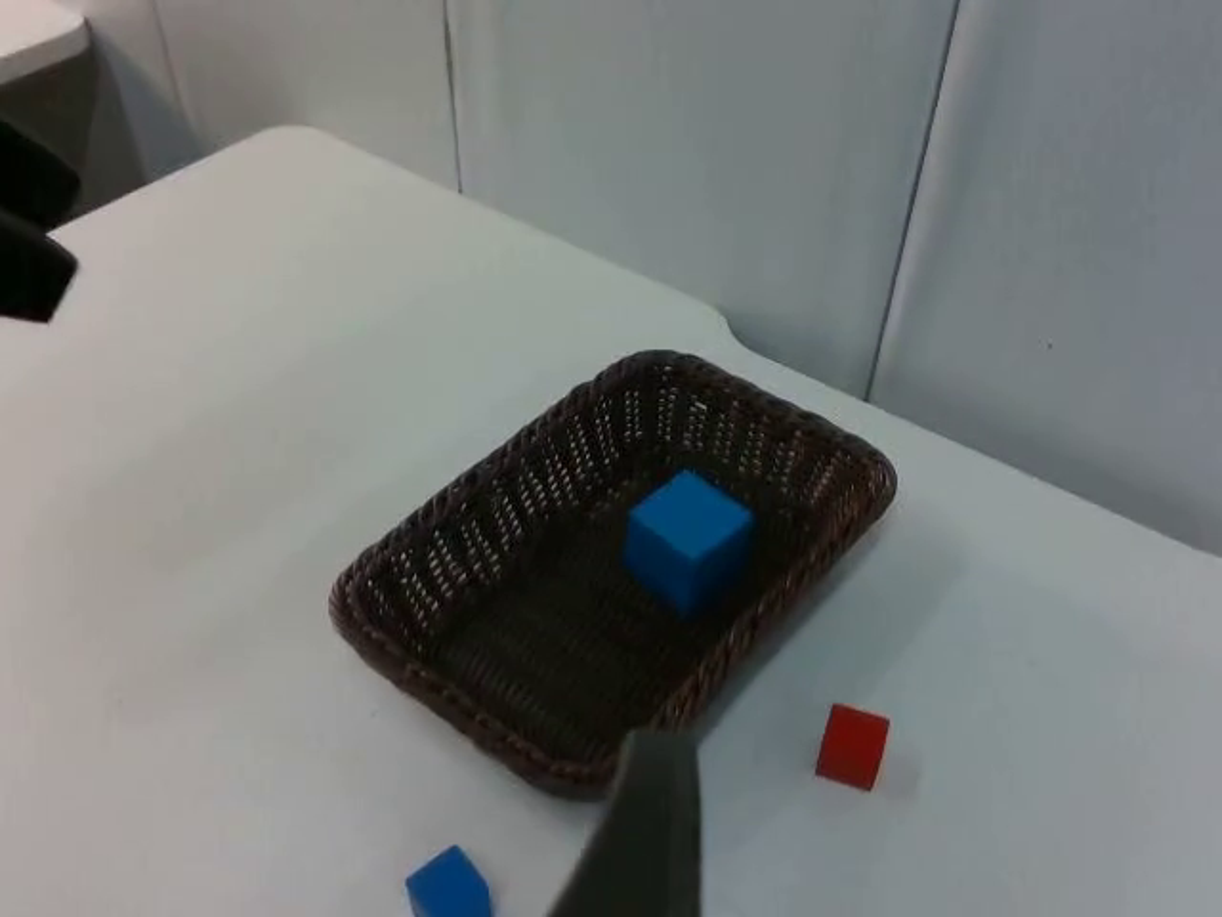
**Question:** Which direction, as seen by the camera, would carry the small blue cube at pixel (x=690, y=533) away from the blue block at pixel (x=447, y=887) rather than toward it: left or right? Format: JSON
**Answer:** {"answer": "right"}

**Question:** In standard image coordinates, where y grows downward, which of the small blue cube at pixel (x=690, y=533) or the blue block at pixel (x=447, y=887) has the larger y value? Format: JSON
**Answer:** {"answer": "the blue block"}

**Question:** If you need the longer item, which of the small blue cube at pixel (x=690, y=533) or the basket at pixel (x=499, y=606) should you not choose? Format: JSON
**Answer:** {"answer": "the small blue cube"}

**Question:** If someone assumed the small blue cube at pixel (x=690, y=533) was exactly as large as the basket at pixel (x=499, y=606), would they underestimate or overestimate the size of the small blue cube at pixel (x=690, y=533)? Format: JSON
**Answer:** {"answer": "overestimate"}

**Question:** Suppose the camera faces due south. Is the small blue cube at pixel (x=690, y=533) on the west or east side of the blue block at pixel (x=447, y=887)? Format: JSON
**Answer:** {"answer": "west"}

